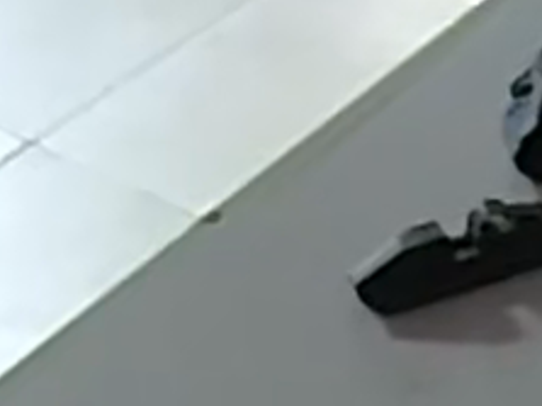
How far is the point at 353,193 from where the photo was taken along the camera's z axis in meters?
0.585

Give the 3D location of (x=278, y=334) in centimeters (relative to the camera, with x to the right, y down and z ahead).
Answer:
(0.2, 4.2, 53.0)

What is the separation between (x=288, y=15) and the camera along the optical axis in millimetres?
1815

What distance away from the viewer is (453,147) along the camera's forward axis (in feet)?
1.961

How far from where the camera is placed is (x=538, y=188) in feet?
1.897

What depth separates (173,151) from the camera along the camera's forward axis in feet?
5.387

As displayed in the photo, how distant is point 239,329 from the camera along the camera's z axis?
0.533 m

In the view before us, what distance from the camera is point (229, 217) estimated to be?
593 millimetres

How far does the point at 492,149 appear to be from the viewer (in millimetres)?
592

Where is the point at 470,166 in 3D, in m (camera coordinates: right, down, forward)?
(0.070, -0.013, 0.587)

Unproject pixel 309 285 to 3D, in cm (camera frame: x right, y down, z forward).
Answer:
(1.3, 2.7, 54.5)

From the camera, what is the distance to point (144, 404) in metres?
0.512

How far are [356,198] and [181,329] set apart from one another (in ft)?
0.282

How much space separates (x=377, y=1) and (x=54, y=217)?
0.479 m
